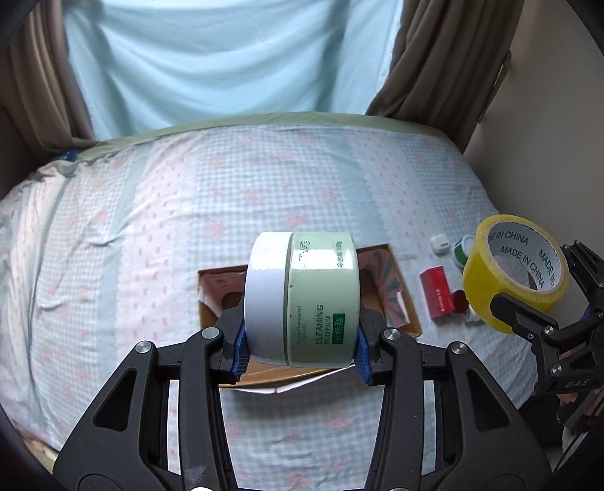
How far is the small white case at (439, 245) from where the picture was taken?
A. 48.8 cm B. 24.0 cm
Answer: A
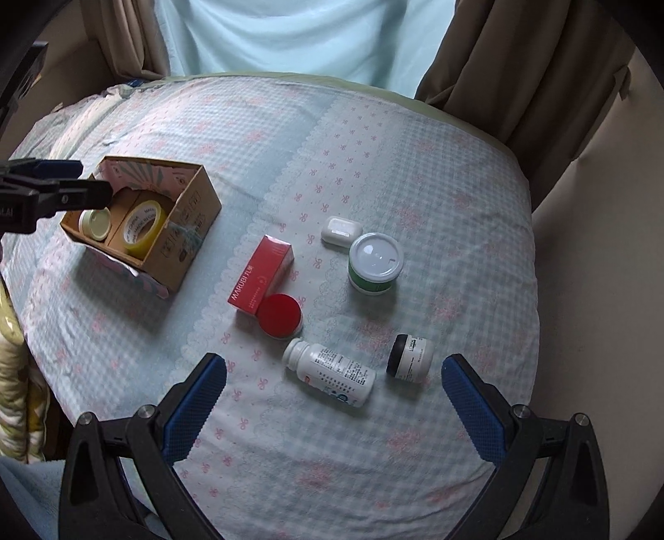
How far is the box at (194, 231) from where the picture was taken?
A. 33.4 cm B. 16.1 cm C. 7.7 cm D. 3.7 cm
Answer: A
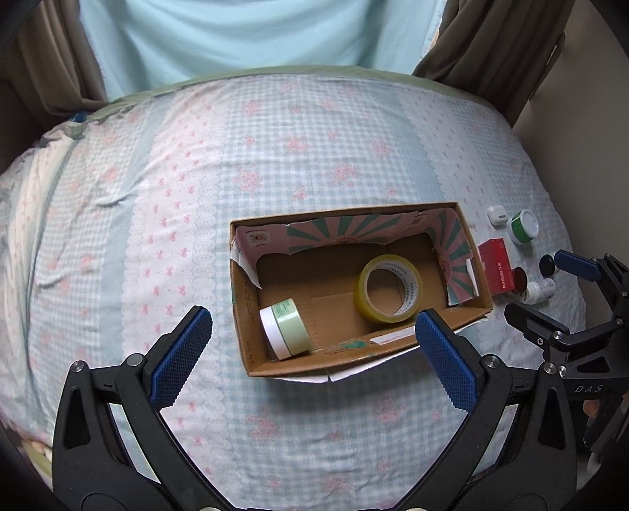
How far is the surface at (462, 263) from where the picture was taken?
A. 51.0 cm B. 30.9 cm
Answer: B
